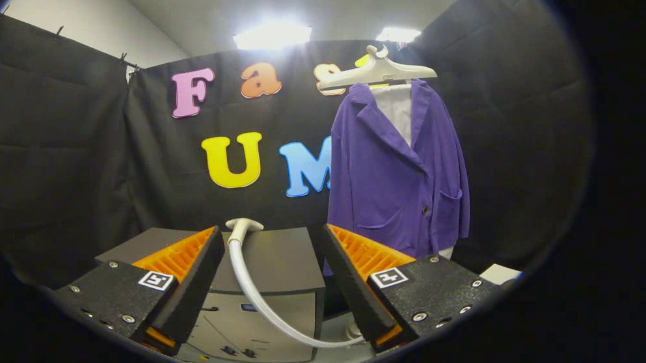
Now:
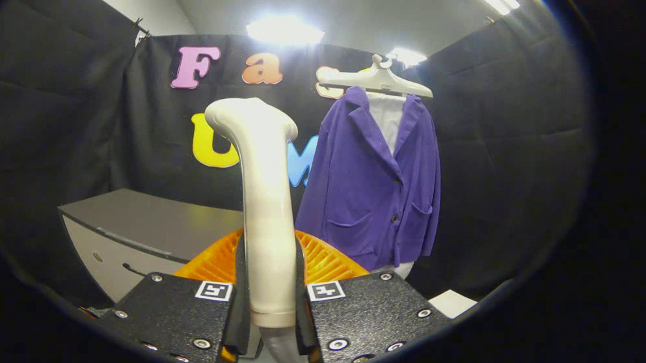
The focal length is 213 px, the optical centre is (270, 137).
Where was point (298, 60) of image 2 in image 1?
[293, 63]
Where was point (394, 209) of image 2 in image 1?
[423, 200]
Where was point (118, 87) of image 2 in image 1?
[121, 127]
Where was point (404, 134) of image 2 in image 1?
[417, 123]
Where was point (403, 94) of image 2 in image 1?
[407, 80]
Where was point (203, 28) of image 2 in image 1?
[192, 50]
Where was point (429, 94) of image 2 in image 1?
[432, 74]
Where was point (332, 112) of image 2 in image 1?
[340, 117]
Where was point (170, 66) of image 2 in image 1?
[166, 96]
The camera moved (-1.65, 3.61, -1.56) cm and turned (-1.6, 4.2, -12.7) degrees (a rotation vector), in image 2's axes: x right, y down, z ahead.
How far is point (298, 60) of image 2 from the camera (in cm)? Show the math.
Same point in image 1: (293, 63)
Lens distortion: too large to triangulate
Estimated depth ≈ 121.3 cm
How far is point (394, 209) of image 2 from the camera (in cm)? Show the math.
Same point in image 1: (423, 200)
Lens distortion: too large to triangulate
Estimated depth ≈ 44.9 cm
